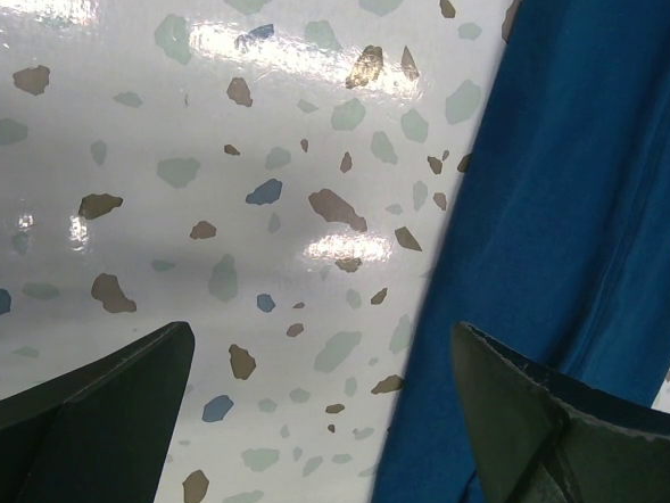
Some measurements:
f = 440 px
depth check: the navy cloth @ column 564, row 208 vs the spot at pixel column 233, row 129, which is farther The navy cloth @ column 564, row 208.
